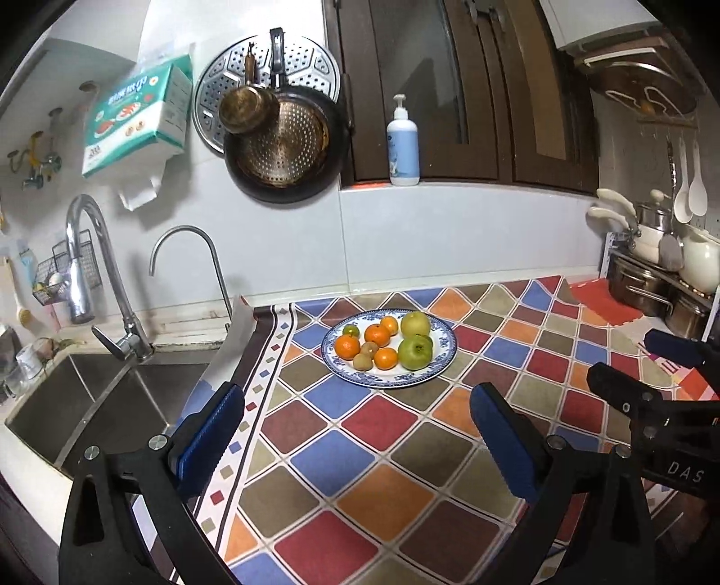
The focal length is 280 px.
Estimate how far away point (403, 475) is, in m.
0.238
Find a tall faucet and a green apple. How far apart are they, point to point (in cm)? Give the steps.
Tall faucet: at (136, 342), depth ≈ 46.3 cm
Green apple: at (416, 348), depth ≈ 37.1 cm
Offset across the image ≈ 56.8 cm
Depth offset = 46.3 - 37.1 = 9.2 cm
Straight-line distance = sqrt(offset across the image^2 + depth offset^2) = sqrt(56.8^2 + 9.2^2) = 57.5 cm
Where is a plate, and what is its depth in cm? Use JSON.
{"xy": [376, 378], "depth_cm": 36.7}
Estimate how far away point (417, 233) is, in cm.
52.1
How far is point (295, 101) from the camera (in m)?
0.359
